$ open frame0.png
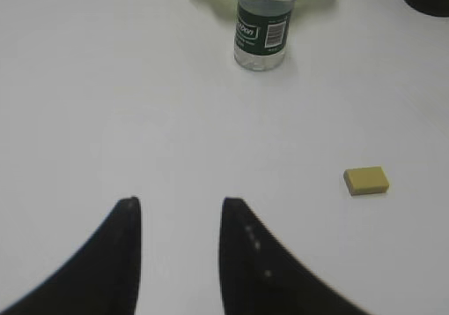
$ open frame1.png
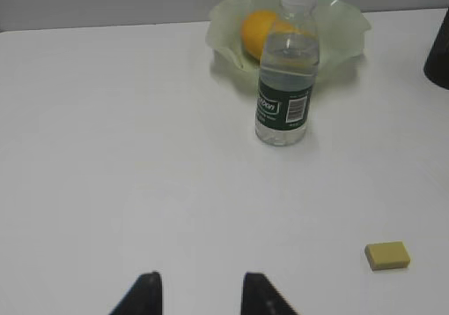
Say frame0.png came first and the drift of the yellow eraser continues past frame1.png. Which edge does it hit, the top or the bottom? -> the bottom
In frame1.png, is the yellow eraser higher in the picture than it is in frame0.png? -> no
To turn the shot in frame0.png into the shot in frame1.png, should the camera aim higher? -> yes
